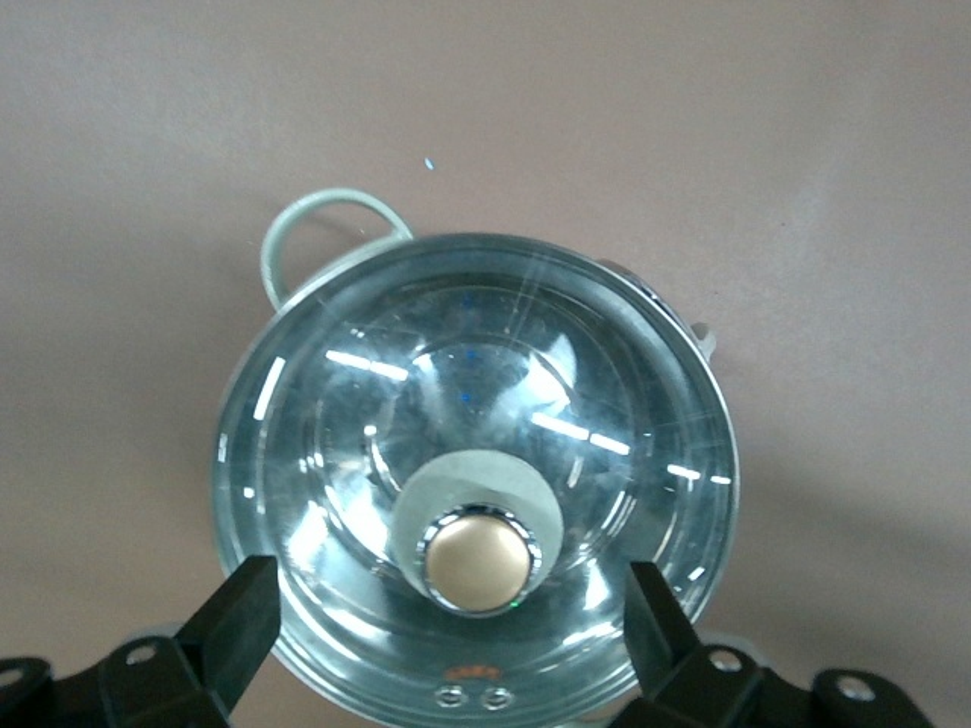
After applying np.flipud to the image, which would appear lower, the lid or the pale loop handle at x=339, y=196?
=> The pale loop handle
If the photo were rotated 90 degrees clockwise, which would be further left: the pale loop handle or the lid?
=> The lid
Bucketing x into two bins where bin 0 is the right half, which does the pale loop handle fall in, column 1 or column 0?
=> Column 1
